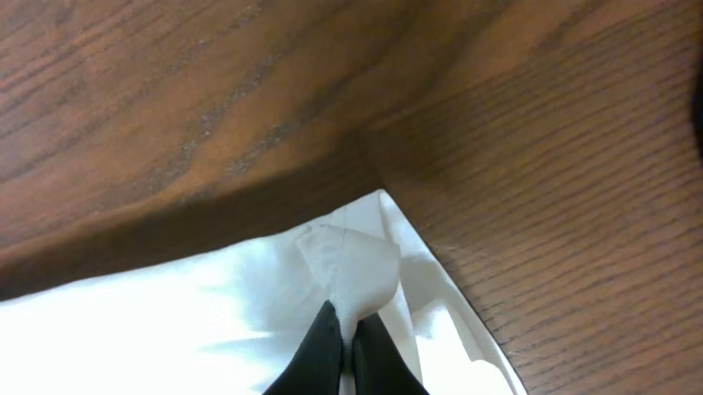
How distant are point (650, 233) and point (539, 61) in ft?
0.25

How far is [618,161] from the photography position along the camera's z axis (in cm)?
13.2

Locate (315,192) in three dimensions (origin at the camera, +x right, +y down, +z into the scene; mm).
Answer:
(-13, -1, 148)

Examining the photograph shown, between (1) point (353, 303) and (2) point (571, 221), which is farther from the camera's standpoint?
(2) point (571, 221)

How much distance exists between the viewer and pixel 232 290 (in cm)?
15.3

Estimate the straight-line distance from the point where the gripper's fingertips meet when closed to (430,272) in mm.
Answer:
57

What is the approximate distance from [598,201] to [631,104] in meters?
0.04

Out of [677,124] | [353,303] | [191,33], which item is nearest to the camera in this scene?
[353,303]

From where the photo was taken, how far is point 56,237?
166mm

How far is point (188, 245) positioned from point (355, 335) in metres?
0.11

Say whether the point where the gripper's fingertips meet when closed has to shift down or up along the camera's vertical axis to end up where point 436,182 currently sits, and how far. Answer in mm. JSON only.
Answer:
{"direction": "up", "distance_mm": 40}

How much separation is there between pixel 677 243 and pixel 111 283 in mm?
233

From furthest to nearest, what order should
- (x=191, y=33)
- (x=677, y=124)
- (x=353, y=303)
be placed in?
1. (x=191, y=33)
2. (x=677, y=124)
3. (x=353, y=303)

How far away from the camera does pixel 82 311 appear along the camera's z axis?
0.16 meters

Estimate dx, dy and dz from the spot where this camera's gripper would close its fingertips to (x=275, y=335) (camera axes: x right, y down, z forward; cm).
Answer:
(-3.1, 2.5, 5.7)

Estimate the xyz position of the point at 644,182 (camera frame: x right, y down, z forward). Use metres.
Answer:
(0.110, -0.005, 0.131)

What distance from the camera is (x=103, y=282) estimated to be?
0.16 m

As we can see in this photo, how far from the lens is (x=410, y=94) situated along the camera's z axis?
140 mm

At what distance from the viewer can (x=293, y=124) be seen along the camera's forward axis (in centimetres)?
14.7

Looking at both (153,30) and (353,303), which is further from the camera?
(153,30)

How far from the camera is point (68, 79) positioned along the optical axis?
159 mm

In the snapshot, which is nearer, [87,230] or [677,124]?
[677,124]

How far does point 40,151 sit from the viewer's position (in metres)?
0.16

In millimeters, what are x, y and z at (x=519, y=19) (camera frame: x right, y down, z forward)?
(64, -66, 133)

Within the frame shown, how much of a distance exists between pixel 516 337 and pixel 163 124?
6.78 inches

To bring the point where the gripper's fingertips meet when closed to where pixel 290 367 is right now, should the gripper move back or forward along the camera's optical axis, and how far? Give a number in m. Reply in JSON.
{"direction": "back", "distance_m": 0.034}

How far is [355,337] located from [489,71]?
0.11 m
